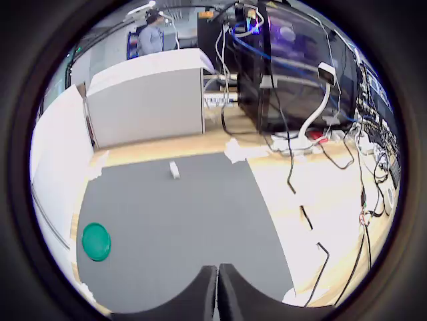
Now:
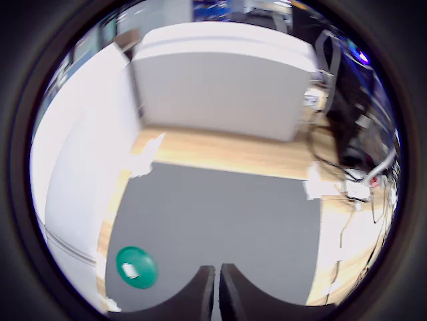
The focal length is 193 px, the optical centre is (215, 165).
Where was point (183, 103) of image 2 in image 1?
[121, 121]
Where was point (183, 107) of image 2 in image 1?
[121, 124]
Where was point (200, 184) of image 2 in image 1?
[137, 172]
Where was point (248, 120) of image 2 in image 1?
[167, 121]
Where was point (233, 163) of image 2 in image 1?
[160, 154]
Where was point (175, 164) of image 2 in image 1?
[119, 164]
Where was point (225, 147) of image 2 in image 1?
[153, 146]
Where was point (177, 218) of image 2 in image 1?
[122, 196]
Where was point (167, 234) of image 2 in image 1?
[115, 209]
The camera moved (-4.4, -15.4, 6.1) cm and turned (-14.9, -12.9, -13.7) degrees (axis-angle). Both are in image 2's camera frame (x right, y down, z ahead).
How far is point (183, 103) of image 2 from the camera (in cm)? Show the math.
Same point in image 1: (121, 121)
Lens distortion: too large to triangulate
Depth by eye: about 36.7 cm
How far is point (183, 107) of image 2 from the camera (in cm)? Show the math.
Same point in image 1: (121, 124)
Lens distortion: too large to triangulate
Depth by eye: about 37.5 cm
